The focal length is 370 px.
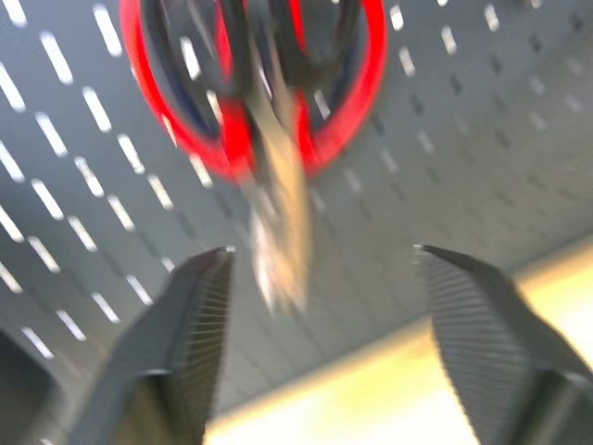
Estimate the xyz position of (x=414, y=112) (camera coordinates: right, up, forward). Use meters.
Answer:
(0.060, 0.057, 0.185)

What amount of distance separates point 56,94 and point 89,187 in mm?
42

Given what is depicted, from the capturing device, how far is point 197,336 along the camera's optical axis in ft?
0.222

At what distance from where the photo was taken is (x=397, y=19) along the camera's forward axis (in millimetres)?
159

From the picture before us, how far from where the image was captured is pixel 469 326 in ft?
0.253

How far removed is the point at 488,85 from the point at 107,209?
201mm

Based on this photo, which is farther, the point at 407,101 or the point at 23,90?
the point at 407,101

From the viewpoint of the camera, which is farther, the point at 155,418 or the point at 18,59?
the point at 18,59

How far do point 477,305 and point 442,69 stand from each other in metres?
0.140

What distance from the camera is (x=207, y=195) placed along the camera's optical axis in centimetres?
18.1

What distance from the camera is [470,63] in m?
0.177

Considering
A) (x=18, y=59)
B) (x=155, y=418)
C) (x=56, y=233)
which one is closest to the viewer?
(x=155, y=418)

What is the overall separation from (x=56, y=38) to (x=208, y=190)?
84 mm

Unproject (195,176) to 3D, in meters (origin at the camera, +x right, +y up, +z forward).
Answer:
(-0.048, 0.023, 0.175)

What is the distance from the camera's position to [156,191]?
174 mm

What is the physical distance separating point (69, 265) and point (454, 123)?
8.43 inches

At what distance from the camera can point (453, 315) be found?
8.4 cm

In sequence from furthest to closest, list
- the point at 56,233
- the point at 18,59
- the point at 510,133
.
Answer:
the point at 510,133 → the point at 56,233 → the point at 18,59

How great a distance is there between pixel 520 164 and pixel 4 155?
0.880ft

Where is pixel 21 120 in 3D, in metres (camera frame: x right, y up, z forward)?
(-0.113, 0.042, 0.148)

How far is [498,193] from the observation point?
228 millimetres

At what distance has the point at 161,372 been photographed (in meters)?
0.061

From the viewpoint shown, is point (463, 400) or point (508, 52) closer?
point (463, 400)
